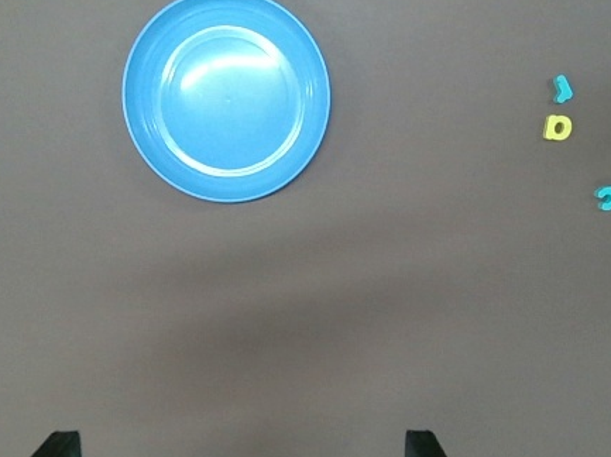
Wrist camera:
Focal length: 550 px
How far should the hand move laterally to line up with the blue plate located at (226, 95)? Roughly is fine. Best guess: 0.04 metres to the left.
The blue plate located at (226, 95) — how far ahead of the fingertips along the approach axis? Roughly is fine. About 0.39 metres.
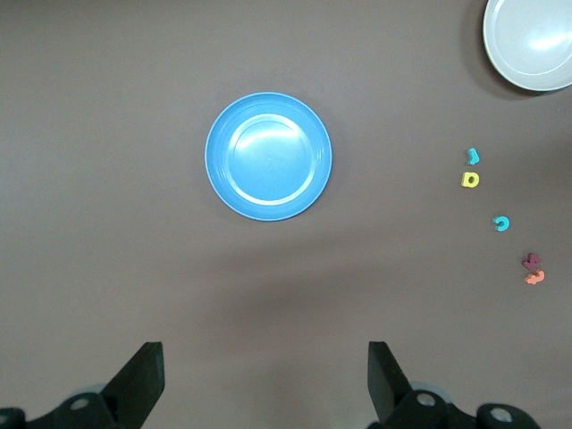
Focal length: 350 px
The blue plate located at (269, 147) — how far ahead of the fingertips along the approach axis? Roughly is fine. About 0.40 metres.
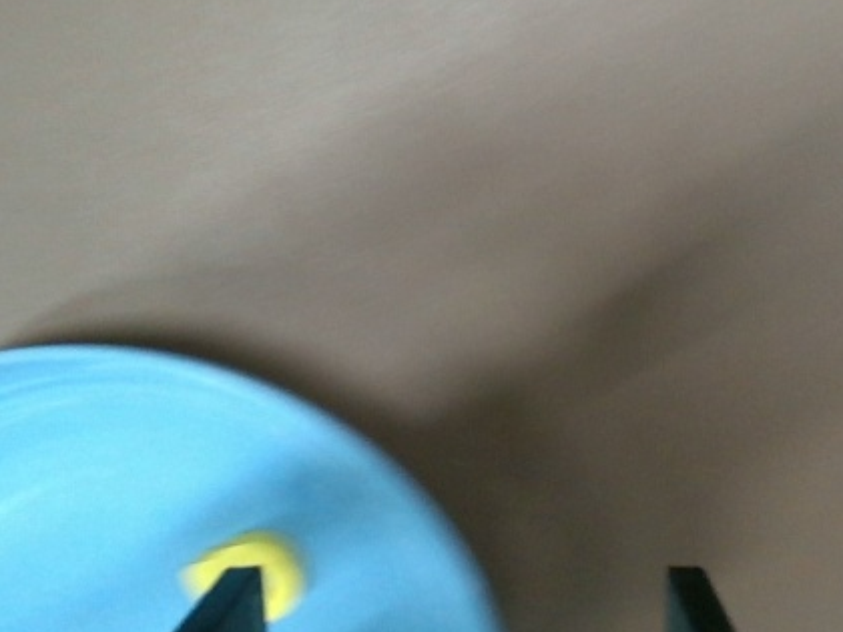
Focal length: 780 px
The blue plate located at (49, 484) — how far ahead of the fingertips along the approach axis? Roughly is fine. About 0.04 metres.
